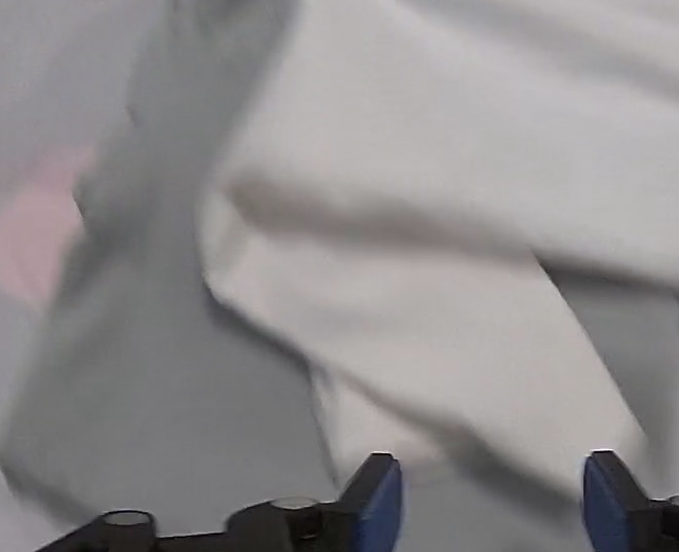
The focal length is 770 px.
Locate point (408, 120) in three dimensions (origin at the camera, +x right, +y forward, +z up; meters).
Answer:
(0.023, 0.263, 0.054)

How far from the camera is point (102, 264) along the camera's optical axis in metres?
0.248

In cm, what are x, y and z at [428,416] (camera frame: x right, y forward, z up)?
(2.5, 21.9, -4.1)

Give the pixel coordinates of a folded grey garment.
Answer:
(134, 322)

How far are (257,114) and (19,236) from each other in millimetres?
107

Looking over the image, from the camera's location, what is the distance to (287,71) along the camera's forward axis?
0.274m

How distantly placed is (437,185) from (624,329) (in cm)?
7.6

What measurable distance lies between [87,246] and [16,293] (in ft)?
0.154

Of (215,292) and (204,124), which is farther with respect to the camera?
(204,124)

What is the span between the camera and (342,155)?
255 mm

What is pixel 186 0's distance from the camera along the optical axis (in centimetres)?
29.2

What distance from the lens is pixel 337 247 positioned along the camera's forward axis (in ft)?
0.785

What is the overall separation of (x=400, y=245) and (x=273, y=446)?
2.87 inches

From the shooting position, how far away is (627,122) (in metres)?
0.270

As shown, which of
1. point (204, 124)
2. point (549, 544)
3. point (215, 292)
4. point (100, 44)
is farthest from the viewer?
point (100, 44)

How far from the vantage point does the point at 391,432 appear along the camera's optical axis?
22.0 centimetres

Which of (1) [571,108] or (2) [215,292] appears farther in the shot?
(1) [571,108]

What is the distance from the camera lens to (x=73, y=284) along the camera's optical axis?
247 mm
